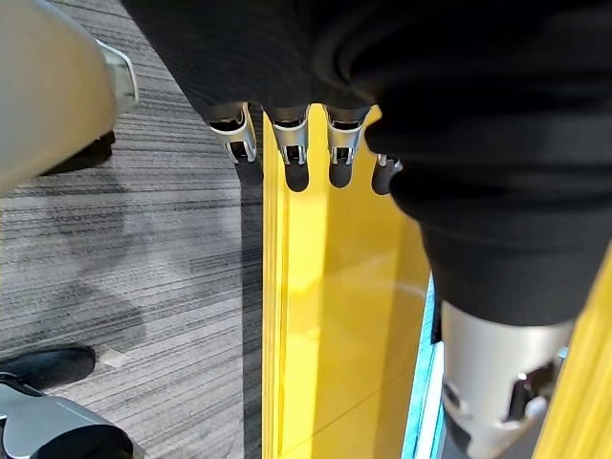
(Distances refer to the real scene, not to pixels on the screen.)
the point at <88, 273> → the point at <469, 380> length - 60 centimetres.
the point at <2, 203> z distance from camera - 42 centimetres.
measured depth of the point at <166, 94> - 51 centimetres.
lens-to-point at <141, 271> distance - 55 centimetres.
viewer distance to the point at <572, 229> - 5 centimetres.
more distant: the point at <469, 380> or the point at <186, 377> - The point at <186, 377>.
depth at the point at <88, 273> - 50 centimetres.
